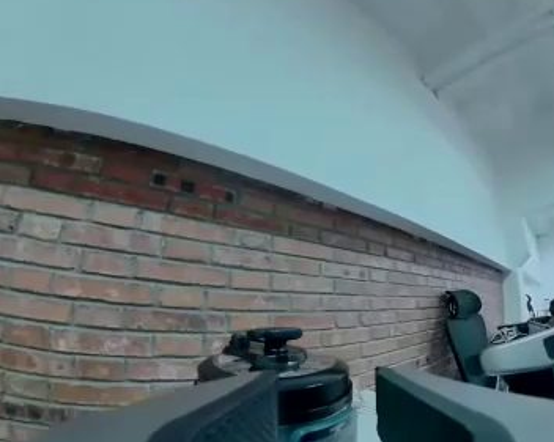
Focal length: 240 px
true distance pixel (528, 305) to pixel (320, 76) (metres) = 3.479
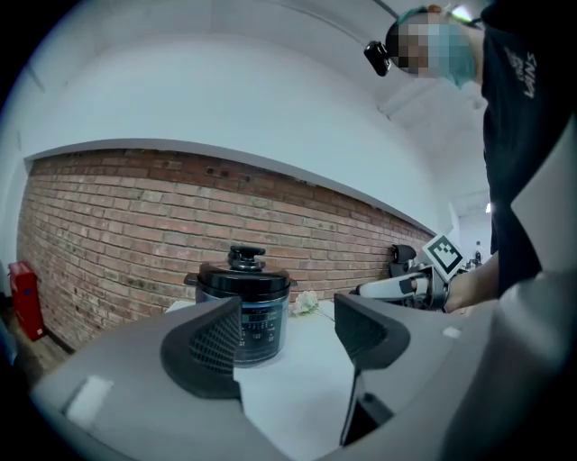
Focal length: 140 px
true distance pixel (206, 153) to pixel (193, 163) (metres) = 0.105
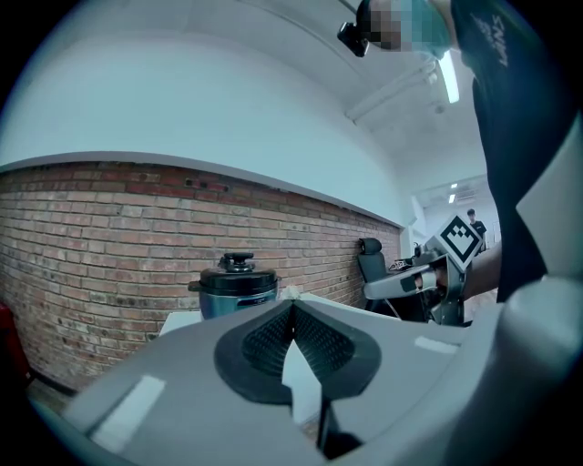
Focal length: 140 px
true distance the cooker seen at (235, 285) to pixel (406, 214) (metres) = 3.112
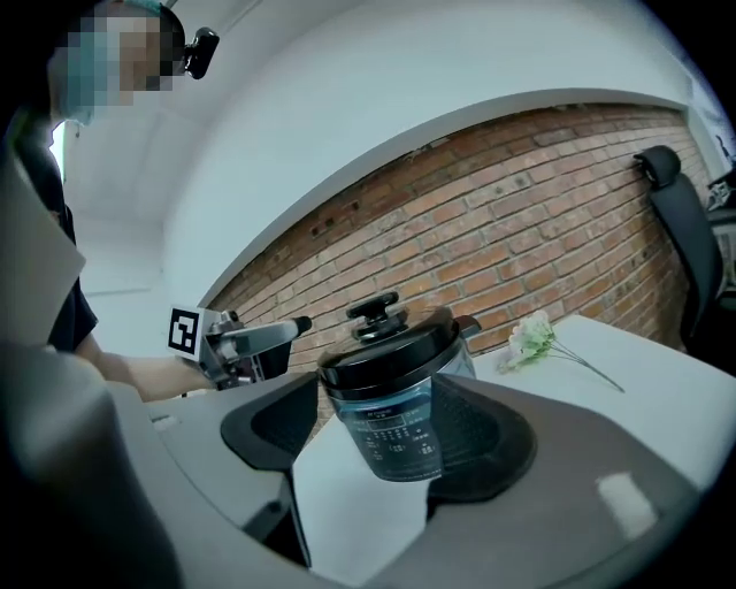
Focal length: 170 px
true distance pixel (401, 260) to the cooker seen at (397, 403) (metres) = 0.447
